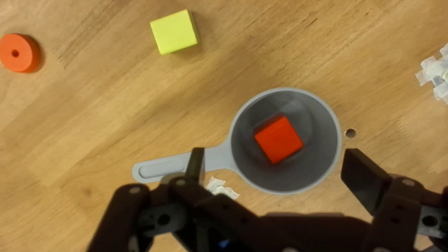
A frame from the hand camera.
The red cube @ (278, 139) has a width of 3cm.
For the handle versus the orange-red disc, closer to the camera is the handle.
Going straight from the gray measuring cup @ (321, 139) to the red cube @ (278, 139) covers 4cm.
